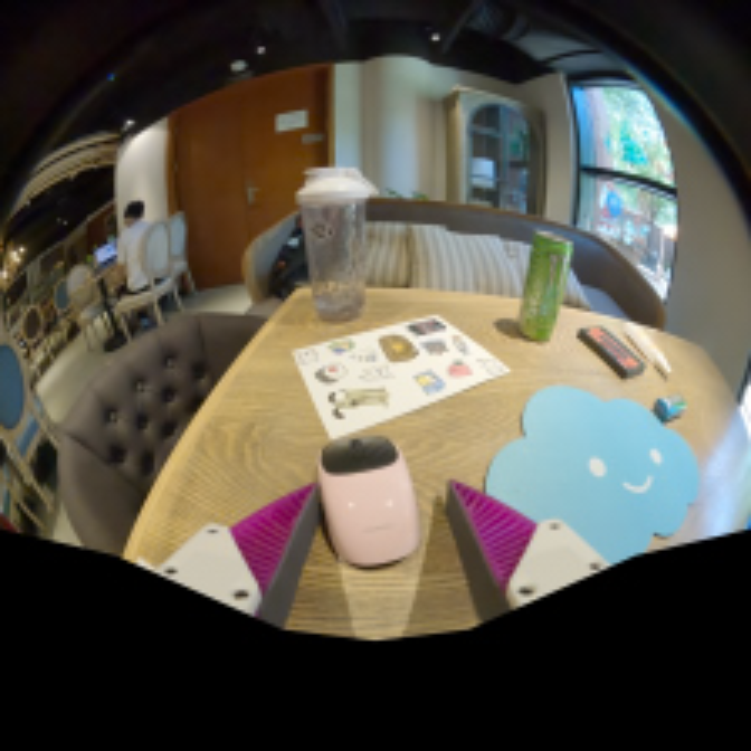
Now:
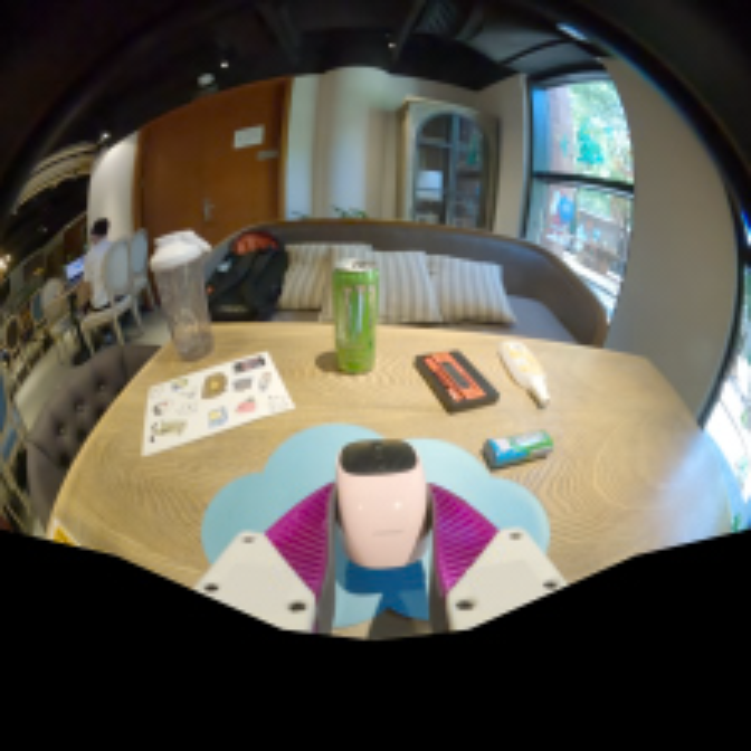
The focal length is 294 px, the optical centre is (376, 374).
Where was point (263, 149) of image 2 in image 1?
[308, 132]
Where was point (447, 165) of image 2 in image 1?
[498, 154]
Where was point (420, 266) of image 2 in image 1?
[499, 249]
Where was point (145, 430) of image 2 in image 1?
[318, 403]
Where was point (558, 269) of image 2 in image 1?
[617, 261]
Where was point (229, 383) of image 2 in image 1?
[417, 346]
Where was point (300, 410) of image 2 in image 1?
[516, 374]
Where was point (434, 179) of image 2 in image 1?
[486, 167]
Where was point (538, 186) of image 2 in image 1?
[585, 179]
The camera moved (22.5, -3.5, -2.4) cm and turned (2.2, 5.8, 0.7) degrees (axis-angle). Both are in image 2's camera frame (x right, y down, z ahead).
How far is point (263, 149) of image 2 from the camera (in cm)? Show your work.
In image 1: (308, 132)
Lens distortion: too large to triangulate
Estimated depth ≈ 205.8 cm
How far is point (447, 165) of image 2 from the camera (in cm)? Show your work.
In image 1: (498, 154)
Lens distortion: too large to triangulate
Estimated depth ≈ 196.8 cm
